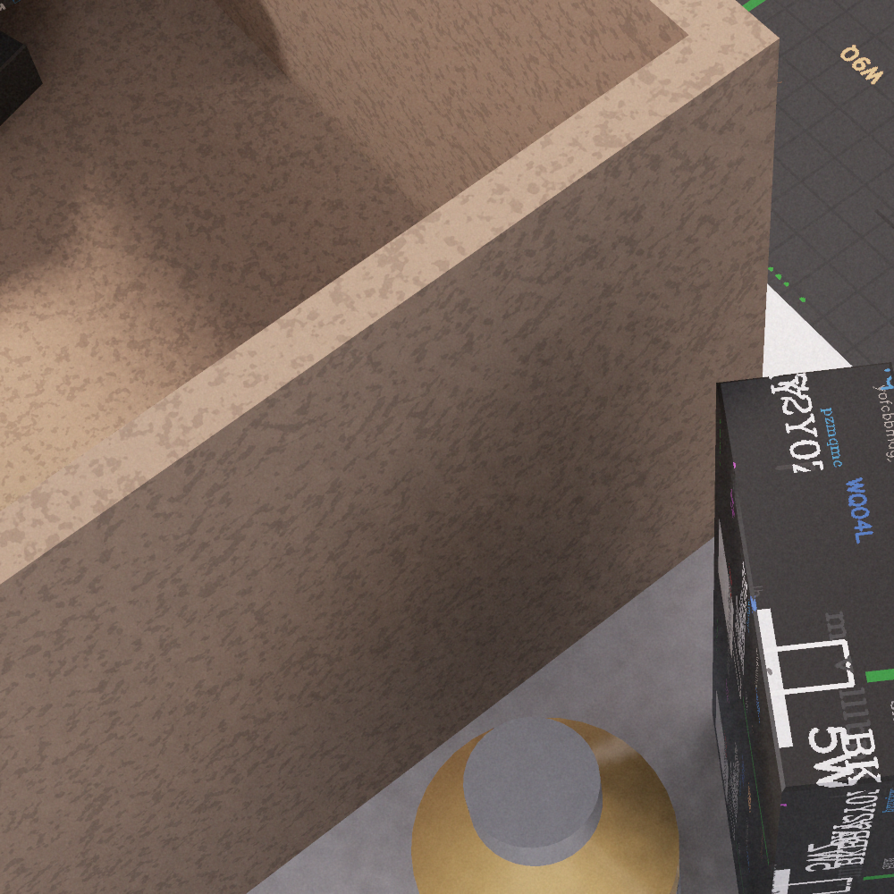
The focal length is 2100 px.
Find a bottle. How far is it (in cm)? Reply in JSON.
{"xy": [546, 816], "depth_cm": 45.4}
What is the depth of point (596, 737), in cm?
49.9
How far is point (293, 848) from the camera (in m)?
0.599
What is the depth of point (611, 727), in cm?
61.2
